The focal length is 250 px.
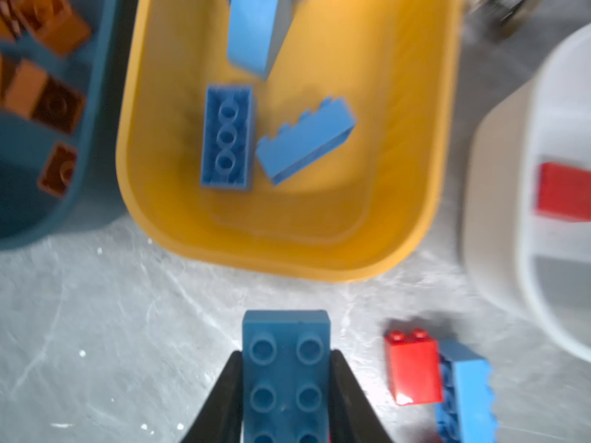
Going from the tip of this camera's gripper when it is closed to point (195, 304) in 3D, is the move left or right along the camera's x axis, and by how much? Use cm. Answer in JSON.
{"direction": "left", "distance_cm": 7.4}

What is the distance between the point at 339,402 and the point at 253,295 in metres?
0.122

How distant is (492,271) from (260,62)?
0.198 meters

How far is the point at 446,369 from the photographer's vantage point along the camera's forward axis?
163 mm

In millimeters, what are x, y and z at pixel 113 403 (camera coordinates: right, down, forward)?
(-136, 128, 183)

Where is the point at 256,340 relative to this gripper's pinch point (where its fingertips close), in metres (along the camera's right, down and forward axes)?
(-0.012, -0.014, -0.014)

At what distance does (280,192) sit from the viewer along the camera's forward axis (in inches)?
7.27

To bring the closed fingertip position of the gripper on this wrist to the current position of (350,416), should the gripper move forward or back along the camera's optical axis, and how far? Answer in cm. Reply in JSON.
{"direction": "back", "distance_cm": 3.2}

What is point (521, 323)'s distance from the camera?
0.599 ft

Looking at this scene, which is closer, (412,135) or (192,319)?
(412,135)

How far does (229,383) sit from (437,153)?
125 millimetres

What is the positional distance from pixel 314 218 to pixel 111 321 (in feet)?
0.556

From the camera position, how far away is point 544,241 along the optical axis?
0.183 metres

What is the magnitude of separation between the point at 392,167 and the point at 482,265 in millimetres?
80

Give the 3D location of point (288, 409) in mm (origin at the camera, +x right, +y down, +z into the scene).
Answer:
(-2, 59, 83)

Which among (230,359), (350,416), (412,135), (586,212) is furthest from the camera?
(586,212)

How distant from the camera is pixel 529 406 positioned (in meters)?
0.180

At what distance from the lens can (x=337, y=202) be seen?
18.4cm

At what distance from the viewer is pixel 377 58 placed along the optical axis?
18.7 centimetres

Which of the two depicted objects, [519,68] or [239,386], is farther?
[519,68]

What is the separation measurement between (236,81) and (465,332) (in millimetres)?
245

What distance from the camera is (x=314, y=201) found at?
0.606 feet

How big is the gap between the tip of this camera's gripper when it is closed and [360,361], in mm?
109

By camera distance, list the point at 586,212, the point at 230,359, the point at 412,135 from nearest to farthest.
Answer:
the point at 230,359 → the point at 412,135 → the point at 586,212

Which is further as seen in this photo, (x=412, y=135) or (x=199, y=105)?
(x=199, y=105)

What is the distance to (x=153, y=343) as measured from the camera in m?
0.184

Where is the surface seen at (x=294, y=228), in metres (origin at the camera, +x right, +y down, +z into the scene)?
(-0.001, 0.005, 0.184)
